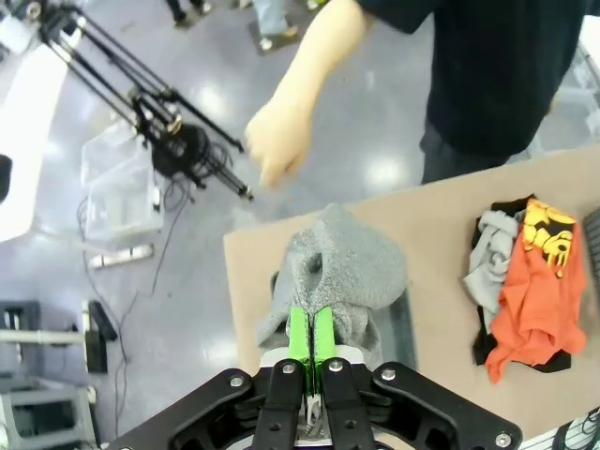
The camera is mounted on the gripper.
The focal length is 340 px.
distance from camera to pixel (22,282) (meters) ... 2.10
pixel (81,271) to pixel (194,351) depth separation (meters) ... 0.32
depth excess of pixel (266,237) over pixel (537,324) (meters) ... 0.28
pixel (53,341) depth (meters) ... 1.55
